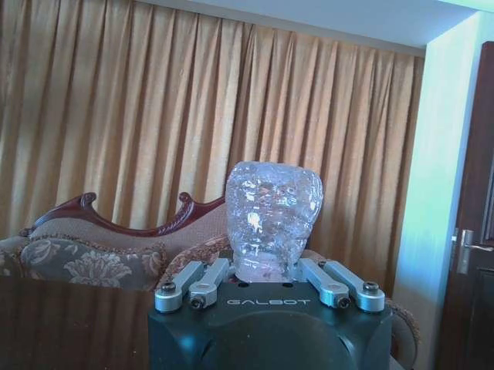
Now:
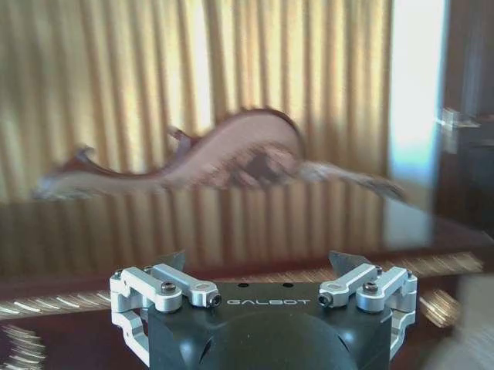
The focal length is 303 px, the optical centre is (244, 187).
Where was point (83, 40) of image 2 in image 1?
[116, 90]
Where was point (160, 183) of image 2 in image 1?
[153, 245]
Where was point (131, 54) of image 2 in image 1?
[158, 110]
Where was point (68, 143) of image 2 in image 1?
[74, 185]
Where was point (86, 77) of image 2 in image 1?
[110, 123]
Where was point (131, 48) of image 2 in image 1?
[159, 104]
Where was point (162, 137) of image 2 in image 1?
[168, 197]
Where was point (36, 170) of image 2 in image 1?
[35, 202]
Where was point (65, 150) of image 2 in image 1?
[68, 191]
